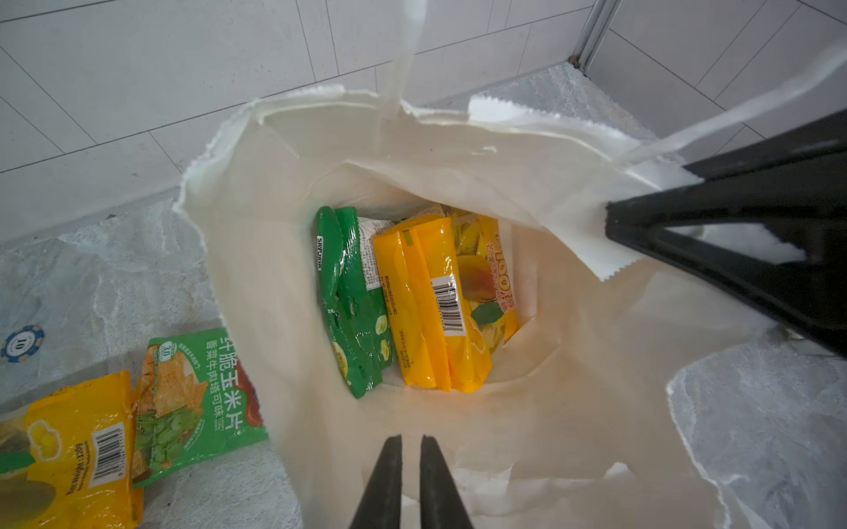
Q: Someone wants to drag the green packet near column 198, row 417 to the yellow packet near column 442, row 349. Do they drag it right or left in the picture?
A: Right
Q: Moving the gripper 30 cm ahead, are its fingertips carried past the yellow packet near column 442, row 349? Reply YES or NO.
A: YES
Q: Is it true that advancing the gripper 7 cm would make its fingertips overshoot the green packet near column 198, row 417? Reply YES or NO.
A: NO
